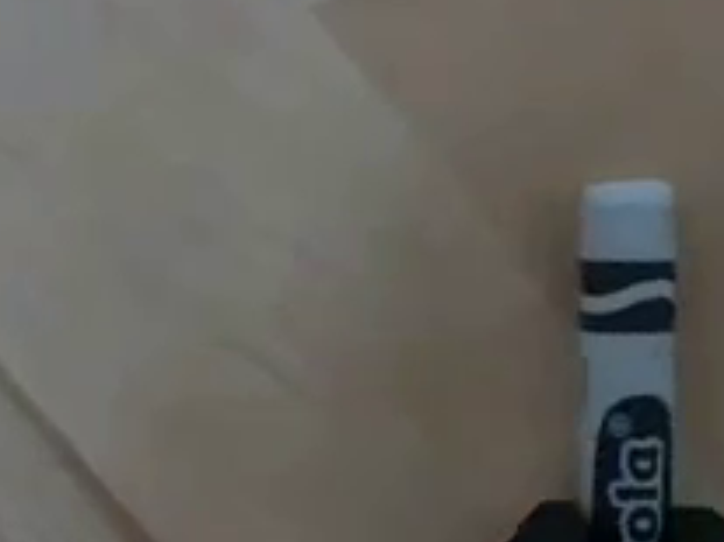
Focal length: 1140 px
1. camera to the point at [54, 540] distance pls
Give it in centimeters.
From the viewpoint of this photo, the point at [54, 540] is 11.1 cm away.
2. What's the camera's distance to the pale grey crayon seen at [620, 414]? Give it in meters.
In this image, the depth of the pale grey crayon seen at [620, 414] is roughly 0.096 m.
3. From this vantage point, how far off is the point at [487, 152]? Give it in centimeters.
Relative to the camera, the point at [487, 152] sits at a depth of 10.2 cm.
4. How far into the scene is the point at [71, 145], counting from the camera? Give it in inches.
Looking through the camera, the point at [71, 145] is about 4.3 in away.
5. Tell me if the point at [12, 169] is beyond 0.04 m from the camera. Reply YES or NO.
YES.
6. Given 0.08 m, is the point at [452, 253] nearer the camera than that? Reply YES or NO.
NO.
